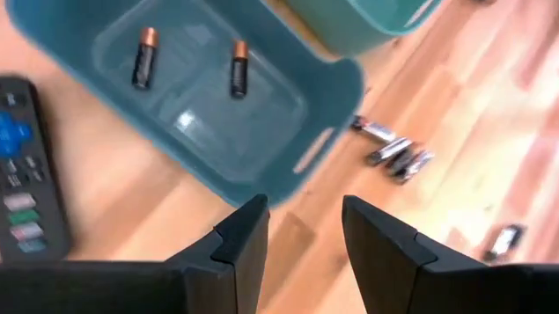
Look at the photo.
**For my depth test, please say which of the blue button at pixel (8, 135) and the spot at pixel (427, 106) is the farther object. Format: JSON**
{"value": "spot at pixel (427, 106)"}

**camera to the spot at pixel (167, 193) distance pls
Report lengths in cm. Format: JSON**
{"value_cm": 23.9}

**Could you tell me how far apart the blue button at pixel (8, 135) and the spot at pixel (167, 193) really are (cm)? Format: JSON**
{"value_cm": 11.1}

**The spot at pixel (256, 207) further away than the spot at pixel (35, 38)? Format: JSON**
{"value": false}

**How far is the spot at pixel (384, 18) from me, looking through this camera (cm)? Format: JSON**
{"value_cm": 32.1}

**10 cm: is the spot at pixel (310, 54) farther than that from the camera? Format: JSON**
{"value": true}

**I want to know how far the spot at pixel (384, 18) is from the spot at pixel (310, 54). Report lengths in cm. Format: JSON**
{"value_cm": 14.3}

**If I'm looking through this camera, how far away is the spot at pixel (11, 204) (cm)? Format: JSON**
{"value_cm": 19.0}

